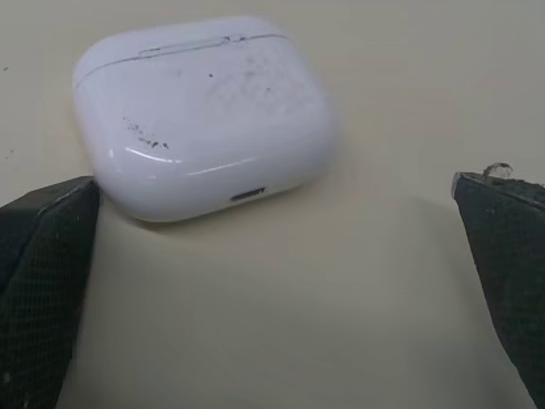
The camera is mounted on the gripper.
the earbud case grasp width (centimetres) = 4.8
